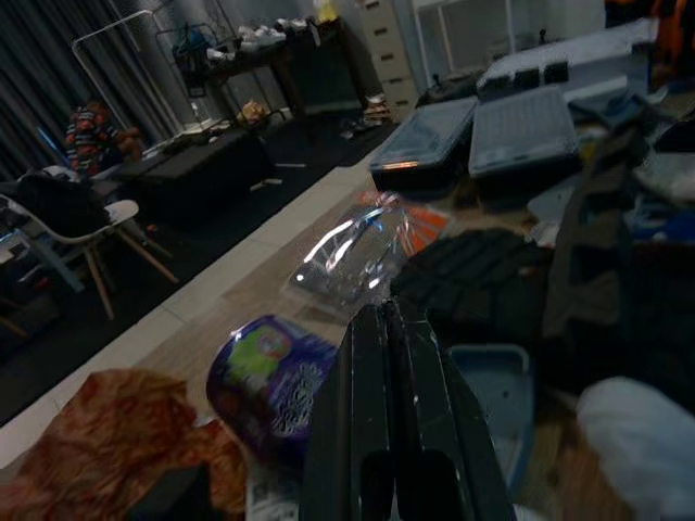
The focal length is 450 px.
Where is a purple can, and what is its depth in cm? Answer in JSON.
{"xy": [272, 368], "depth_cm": 22.0}
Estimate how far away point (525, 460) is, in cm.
19.1
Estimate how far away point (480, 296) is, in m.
0.250
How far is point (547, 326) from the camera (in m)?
0.199
